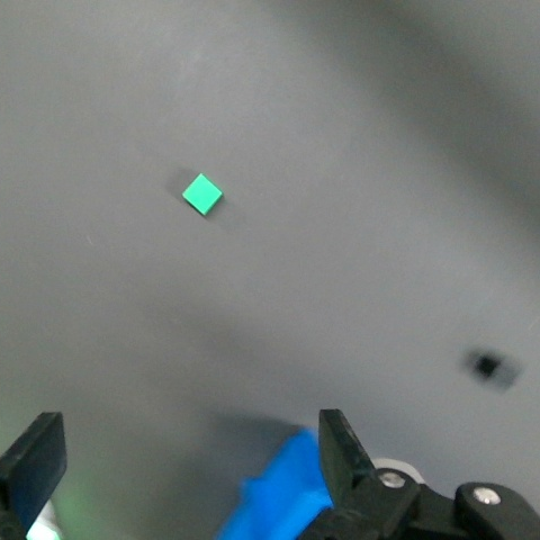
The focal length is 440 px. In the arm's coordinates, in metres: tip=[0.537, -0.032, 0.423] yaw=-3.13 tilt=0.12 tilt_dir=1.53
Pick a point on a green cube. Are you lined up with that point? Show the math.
Green cube: pixel (203, 194)
Spot straight below the gripper: (215, 253)
Gap right in the picture ≈ -0.013 m
Gap up in the picture ≈ 0.079 m
Picture right, in the arm's axes = (cos(yaw), sin(yaw)) = (cos(-3.13), sin(-3.13)) = (-1.000, -0.012)
Picture up, in the arm's axes = (-sin(yaw), cos(yaw)) = (0.012, -1.000)
Move = gap right × picture right + gap up × picture up = -0.013 × (-1.000, -0.012) + 0.079 × (0.012, -1.000) = (0.014, -0.079) m
Goal = tip + move = (0.537, -0.032) + (0.014, -0.079) = (0.551, -0.111) m
Length of the move = √(0.014² + (-0.079)²) = 0.080 m
Lined up (within 0.02 m)? 0.080 ≥ 0.02, so no
